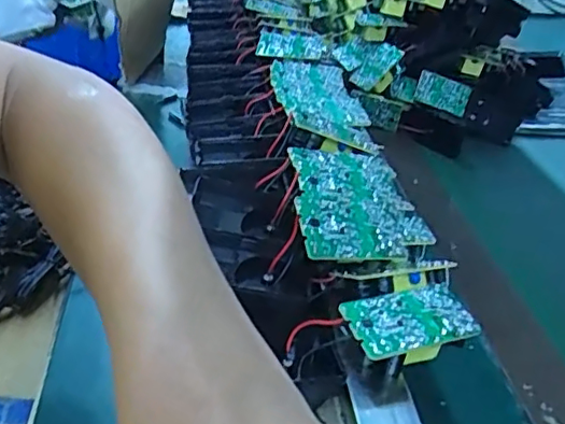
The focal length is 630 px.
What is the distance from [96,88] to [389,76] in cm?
46.3

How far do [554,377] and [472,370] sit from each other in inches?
1.99

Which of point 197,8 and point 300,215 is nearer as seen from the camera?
point 300,215

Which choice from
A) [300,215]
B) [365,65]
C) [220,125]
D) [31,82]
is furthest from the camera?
[365,65]

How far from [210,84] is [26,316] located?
0.26 m

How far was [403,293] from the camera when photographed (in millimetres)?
328

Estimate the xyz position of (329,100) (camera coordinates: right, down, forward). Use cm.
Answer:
(3.7, -8.6, 48.9)

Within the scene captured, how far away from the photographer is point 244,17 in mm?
739

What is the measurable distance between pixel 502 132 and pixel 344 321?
0.50 metres

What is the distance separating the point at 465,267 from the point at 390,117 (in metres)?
0.28

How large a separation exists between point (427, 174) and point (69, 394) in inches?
16.41

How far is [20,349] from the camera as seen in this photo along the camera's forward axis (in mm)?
421

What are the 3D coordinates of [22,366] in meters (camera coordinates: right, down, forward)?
(-0.169, 0.100, 0.407)

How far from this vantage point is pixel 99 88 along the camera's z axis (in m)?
0.31

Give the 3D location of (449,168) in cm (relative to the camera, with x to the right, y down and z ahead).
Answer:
(17.9, -4.7, 67.8)

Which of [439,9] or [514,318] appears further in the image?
[439,9]

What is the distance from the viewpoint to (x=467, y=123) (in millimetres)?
724

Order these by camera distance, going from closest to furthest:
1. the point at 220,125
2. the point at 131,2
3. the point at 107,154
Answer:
1. the point at 107,154
2. the point at 220,125
3. the point at 131,2

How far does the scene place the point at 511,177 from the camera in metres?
0.65

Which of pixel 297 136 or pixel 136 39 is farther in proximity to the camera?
pixel 136 39

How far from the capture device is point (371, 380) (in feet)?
1.02

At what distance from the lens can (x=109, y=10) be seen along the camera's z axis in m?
0.82

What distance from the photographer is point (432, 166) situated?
2.211 ft
